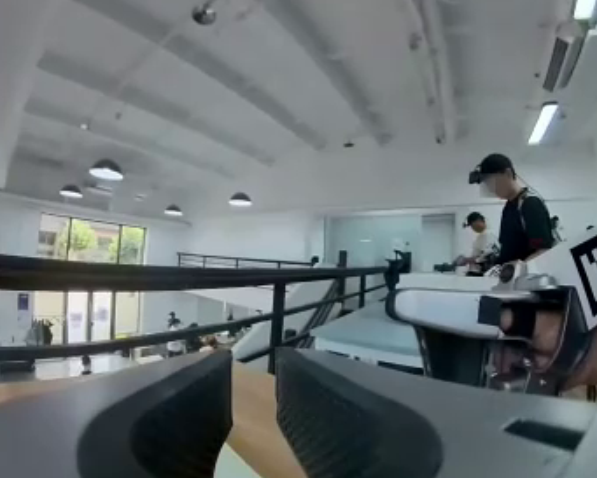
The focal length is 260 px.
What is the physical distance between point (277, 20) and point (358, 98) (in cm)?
212.9

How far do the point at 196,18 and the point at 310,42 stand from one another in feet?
5.58

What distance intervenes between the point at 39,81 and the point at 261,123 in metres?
4.16

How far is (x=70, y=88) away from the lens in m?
2.99

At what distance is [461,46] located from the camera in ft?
8.46

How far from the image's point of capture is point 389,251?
639.0 centimetres

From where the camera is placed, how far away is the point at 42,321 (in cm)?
508.8

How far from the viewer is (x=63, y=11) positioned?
1.74 meters

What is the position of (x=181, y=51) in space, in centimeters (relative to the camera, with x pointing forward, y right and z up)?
(281.7, -150.2, 250.7)

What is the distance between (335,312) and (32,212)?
7.84 m

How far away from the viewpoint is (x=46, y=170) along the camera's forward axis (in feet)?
15.87

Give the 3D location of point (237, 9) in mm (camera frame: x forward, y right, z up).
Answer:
(2252, -594, 2509)

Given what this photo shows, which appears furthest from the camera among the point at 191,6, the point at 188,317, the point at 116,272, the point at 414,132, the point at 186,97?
the point at 188,317

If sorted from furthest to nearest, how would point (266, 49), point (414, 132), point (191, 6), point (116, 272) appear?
point (414, 132) → point (266, 49) → point (191, 6) → point (116, 272)

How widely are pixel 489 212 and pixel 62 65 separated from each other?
7832 millimetres

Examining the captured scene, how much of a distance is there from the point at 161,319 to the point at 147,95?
651.9cm

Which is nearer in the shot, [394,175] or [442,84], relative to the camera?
[442,84]

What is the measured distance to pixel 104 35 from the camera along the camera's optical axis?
2320 mm

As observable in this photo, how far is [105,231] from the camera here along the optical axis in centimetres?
621.4

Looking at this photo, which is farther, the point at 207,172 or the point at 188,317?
the point at 188,317

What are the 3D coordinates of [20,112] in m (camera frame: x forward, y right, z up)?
(2.874, -4.888, 2.207)

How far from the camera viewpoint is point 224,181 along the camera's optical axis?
740.4cm

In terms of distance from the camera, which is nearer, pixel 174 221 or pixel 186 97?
pixel 186 97
